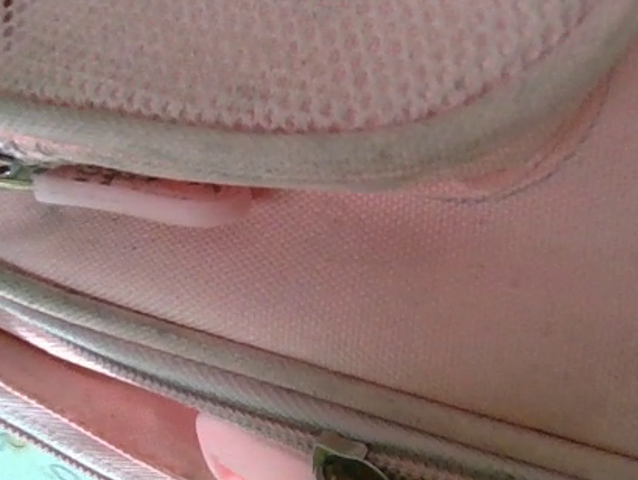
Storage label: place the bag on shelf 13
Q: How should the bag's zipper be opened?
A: Hold the fabric steady and pull the zipper tab gently along its track.
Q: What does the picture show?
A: A close-up of a worn pink fabric bag with grey piping, zippers, pink zipper pulls and a mesh panel.
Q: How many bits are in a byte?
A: Eight bits
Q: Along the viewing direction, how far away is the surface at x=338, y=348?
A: 8.5cm
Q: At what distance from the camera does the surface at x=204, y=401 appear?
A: 9.3cm
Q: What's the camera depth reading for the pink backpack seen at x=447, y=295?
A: 8.1cm
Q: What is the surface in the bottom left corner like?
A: Pale mint green, with a faint pattern
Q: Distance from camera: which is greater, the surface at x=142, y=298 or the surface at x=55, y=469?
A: The surface at x=55, y=469
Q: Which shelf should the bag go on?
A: Shelf 13
